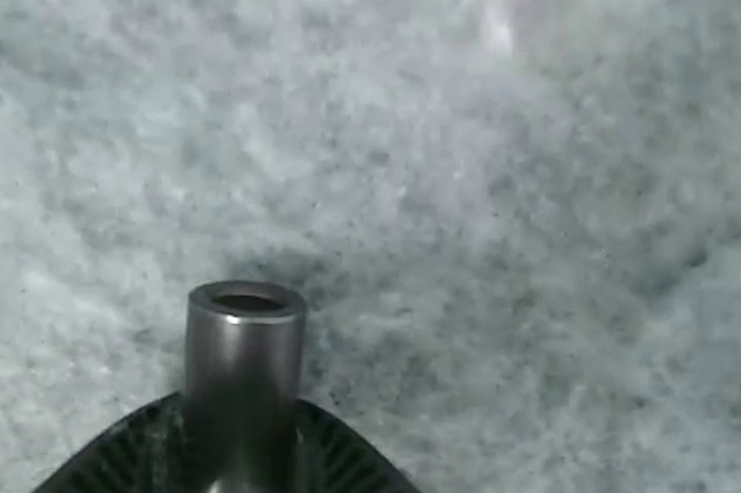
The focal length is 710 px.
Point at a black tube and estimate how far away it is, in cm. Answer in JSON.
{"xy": [245, 324], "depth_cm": 10.4}
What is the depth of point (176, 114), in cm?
11.4
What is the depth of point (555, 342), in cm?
12.6
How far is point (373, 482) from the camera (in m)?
0.10
